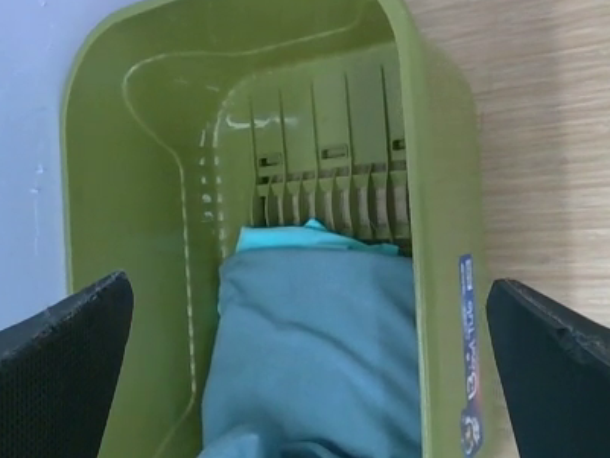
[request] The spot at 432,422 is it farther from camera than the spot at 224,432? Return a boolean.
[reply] False
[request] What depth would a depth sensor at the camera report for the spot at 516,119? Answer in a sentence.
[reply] The spot at 516,119 appears at a camera distance of 42.2 centimetres.
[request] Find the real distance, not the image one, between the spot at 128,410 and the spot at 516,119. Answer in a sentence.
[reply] Going straight from the spot at 128,410 to the spot at 516,119 covers 35.3 centimetres.
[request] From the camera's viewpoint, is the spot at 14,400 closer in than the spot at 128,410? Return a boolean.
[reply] True
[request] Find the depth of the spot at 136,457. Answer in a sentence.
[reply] From the lens, the spot at 136,457 is about 45.1 centimetres away.
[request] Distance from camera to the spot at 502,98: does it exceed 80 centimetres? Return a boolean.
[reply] False
